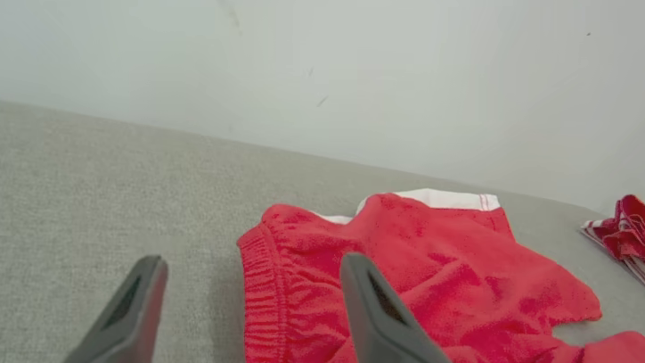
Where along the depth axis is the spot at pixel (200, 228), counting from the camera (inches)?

10.2in

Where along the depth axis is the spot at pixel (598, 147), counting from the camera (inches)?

35.9in

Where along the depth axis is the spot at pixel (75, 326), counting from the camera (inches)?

6.6in

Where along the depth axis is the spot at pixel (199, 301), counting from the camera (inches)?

8.2in

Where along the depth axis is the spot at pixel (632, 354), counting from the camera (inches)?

11.3in

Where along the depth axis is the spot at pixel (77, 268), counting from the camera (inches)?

7.7in

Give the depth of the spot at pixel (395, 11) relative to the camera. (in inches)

24.8in

